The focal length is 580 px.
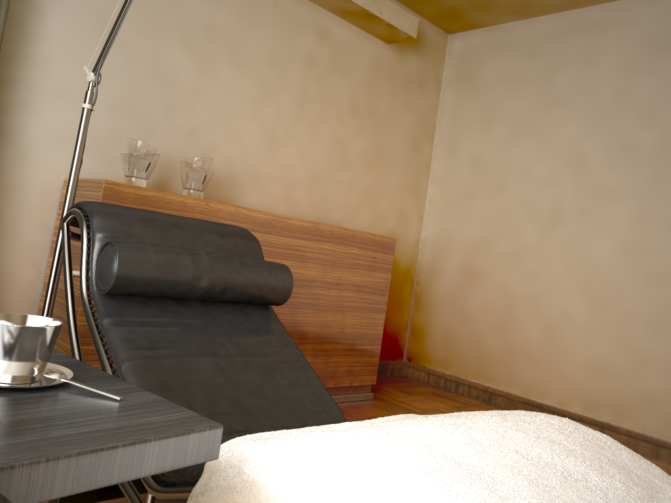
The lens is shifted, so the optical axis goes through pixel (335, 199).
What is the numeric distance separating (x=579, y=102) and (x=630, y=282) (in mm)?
1096

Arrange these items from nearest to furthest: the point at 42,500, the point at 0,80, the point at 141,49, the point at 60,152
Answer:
the point at 42,500 → the point at 0,80 → the point at 60,152 → the point at 141,49

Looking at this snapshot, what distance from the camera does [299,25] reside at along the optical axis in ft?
10.8

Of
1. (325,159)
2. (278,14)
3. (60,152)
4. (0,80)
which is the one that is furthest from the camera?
(325,159)

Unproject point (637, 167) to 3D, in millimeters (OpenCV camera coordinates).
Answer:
(1650, -172, 3159)

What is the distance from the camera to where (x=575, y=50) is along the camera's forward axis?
3.54 metres

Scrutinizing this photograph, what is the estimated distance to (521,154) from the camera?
367 cm

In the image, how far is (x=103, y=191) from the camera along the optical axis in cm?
211

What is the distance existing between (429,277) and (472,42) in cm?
168

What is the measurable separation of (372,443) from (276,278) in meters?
0.96

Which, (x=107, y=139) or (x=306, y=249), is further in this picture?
(x=306, y=249)

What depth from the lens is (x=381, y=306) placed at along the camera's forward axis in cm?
319

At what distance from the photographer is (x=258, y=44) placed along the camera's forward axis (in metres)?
3.09

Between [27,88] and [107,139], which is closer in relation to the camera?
[27,88]

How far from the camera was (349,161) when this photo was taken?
360 centimetres

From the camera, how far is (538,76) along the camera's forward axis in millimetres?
3686

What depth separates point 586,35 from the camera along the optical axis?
3.50 metres

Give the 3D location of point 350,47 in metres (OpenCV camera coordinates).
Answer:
(0.09, -0.94, 3.57)

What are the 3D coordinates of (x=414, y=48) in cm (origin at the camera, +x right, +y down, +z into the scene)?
(55, -104, 399)

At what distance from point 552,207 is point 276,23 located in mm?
1937

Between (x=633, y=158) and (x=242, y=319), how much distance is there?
2507mm

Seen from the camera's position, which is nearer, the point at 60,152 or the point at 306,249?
the point at 60,152

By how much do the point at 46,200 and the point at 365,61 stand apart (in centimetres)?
207
